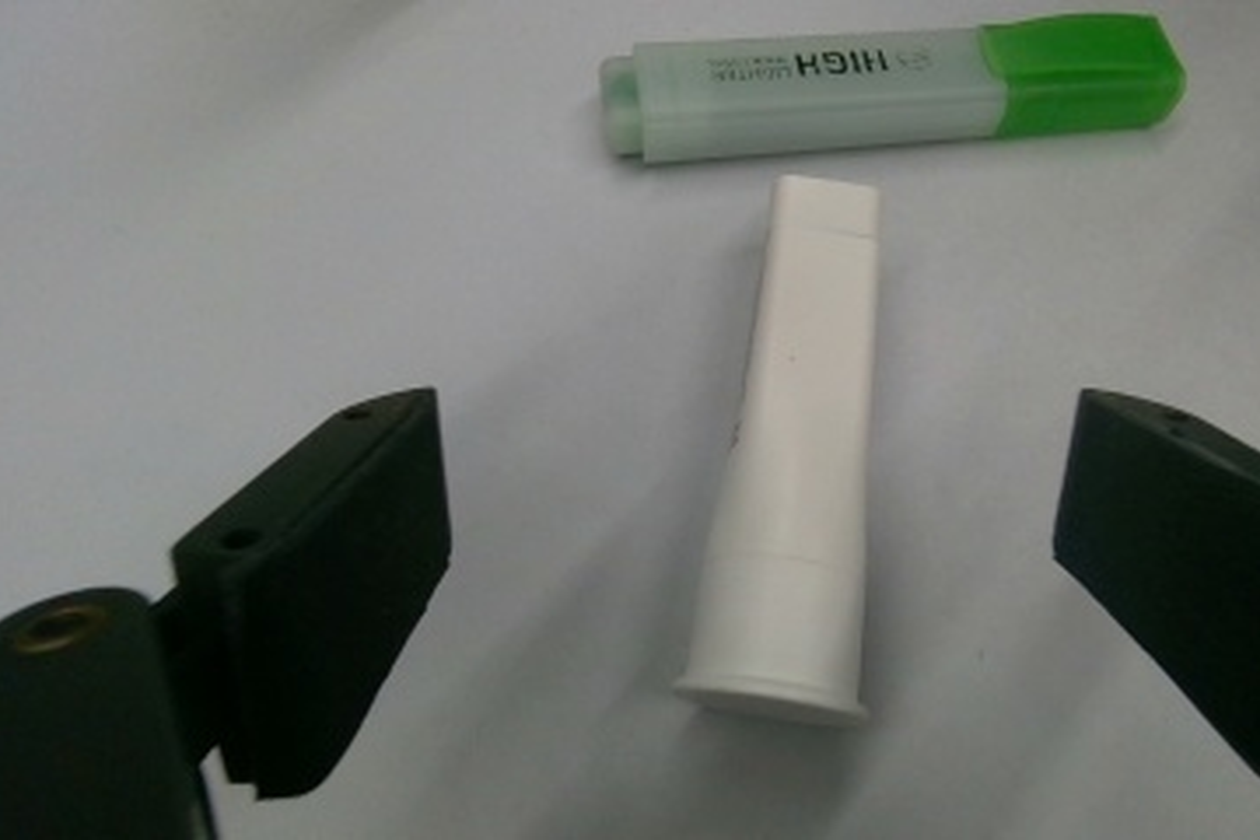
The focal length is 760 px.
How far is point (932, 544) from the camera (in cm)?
13.0
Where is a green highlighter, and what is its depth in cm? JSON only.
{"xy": [1065, 75], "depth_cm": 15.7}
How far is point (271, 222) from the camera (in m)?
0.154
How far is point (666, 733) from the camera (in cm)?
11.7
